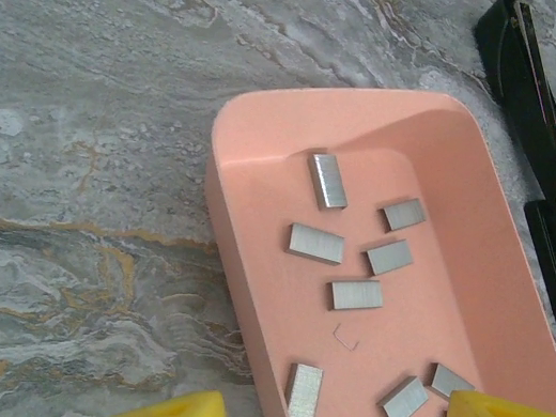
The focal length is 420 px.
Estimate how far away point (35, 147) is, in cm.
14.8
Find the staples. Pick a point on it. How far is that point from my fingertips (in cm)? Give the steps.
Where the fingertips would meet: at (336, 415), depth ≈ 9.3 cm
Staples: at (356, 294), depth ≈ 19.0 cm
Ahead = object depth - fingertip depth = 19.0 - 9.3 = 9.7 cm
Right of the fingertips ≈ 1.1 cm
Down from the fingertips ≈ -1.8 cm
Distance = √(ahead² + right² + down²) = √(9.7² + 1.1² + (-1.8)²) = 9.9 cm
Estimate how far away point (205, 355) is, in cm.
16.0
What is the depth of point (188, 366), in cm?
15.6
